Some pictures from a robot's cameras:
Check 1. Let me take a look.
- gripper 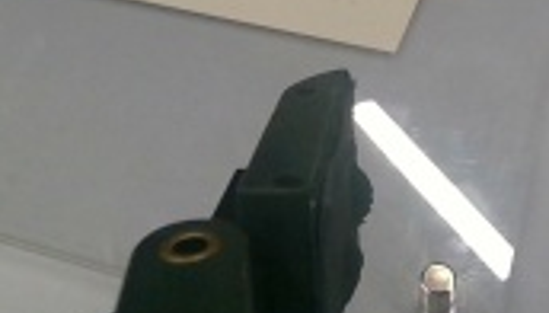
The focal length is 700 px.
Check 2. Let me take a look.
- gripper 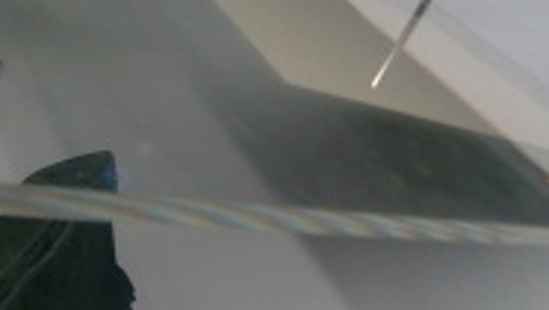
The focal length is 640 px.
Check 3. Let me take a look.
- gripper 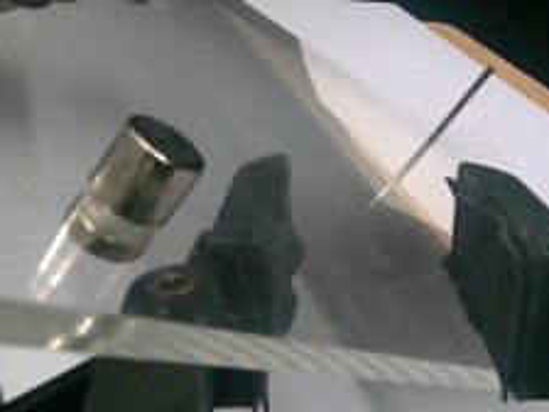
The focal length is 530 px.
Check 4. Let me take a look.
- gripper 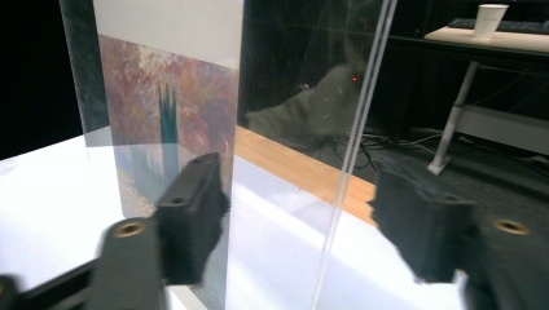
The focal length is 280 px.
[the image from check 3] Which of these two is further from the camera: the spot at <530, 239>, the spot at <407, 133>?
the spot at <407, 133>
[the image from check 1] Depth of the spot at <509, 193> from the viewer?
roughly 178 mm
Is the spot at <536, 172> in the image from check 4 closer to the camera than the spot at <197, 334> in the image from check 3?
no
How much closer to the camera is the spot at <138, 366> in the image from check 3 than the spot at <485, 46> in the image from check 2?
326 mm
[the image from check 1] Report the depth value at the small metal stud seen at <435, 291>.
roughly 165 mm
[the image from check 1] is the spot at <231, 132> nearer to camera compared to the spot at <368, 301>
no
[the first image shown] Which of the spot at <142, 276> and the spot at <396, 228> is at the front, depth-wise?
the spot at <142, 276>
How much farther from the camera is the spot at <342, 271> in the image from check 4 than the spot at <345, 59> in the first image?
66 mm
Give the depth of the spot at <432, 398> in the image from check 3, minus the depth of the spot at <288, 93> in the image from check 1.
130 mm
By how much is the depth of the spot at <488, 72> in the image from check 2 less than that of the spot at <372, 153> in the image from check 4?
1355 mm
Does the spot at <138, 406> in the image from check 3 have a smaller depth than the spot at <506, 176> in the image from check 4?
yes
